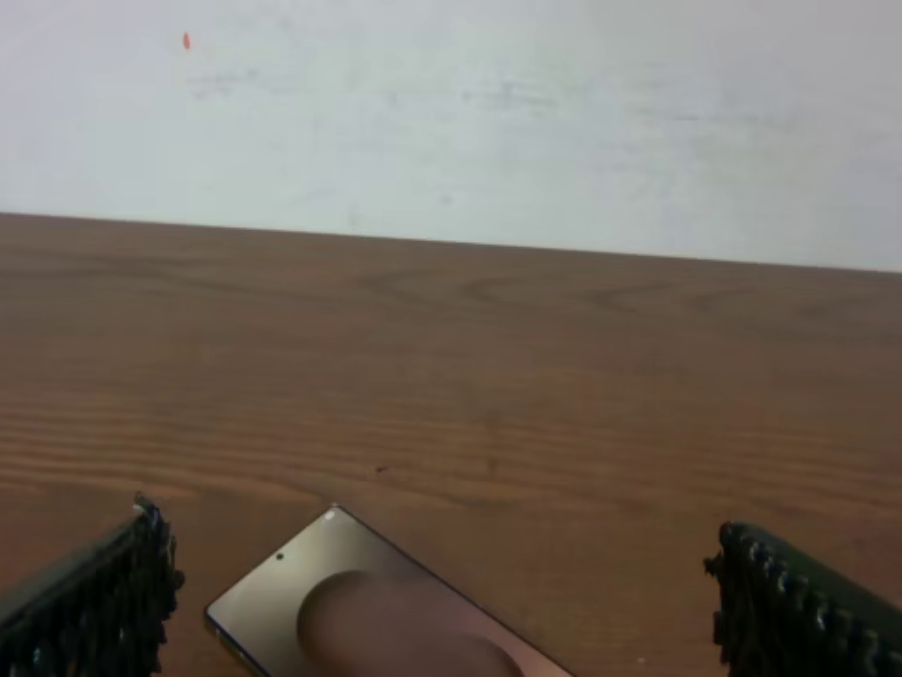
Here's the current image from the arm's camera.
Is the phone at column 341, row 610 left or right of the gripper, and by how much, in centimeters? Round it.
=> 5 cm left
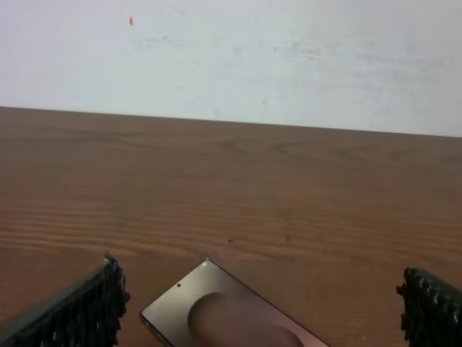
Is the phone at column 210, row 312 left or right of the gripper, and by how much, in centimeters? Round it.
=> 5 cm left
